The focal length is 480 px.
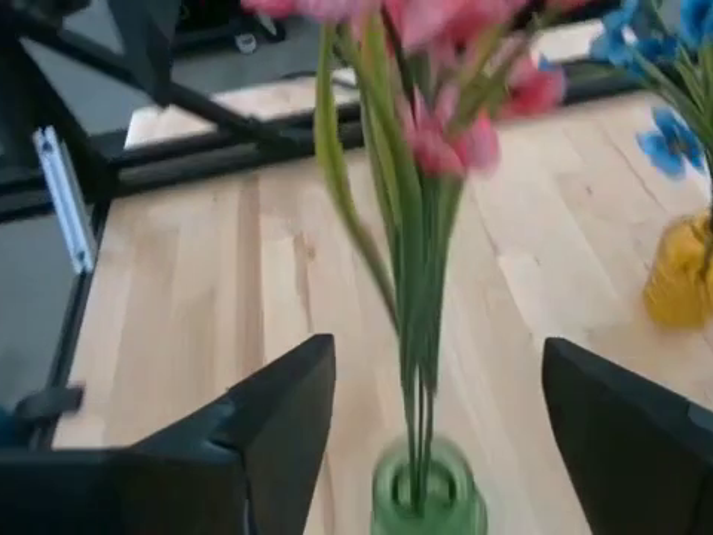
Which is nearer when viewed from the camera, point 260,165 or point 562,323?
point 562,323

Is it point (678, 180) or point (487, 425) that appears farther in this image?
point (678, 180)

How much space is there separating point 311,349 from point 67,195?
544 mm

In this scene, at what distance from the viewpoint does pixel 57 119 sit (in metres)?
0.532

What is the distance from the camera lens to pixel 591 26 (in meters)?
0.680

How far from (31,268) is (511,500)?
549mm

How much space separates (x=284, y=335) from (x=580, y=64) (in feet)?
1.713

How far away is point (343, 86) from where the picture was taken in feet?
2.140

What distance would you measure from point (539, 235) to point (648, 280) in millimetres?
111

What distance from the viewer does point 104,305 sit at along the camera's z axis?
51.3 cm

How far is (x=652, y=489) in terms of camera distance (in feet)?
0.212

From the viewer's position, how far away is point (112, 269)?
543 mm

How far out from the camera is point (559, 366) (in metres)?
0.093

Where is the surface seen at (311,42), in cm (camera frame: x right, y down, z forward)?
(-22.1, -111.9, 241.5)

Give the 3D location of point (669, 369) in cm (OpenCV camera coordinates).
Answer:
(25.7, 8.4, 37.2)

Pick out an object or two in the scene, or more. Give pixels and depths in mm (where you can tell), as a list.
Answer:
- pink stems (418, 297)
- green vase (425, 498): 229 mm

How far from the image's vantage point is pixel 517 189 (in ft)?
1.705

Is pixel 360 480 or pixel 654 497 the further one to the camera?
pixel 360 480
